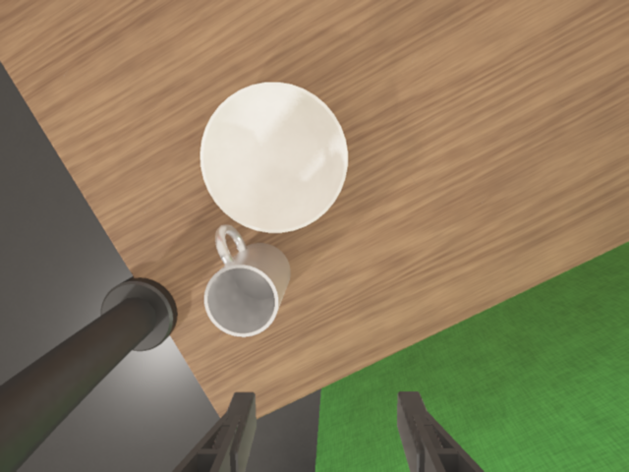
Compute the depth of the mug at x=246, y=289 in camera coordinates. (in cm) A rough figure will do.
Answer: approx. 54 cm
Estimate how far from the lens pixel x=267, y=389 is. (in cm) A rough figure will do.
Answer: approx. 57 cm
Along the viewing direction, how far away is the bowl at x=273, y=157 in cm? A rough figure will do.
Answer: approx. 52 cm
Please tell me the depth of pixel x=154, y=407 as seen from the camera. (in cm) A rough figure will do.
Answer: approx. 158 cm
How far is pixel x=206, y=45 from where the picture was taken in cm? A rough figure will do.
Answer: approx. 50 cm
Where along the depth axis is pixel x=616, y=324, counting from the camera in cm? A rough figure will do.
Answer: approx. 77 cm
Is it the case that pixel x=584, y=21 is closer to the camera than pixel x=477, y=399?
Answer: yes
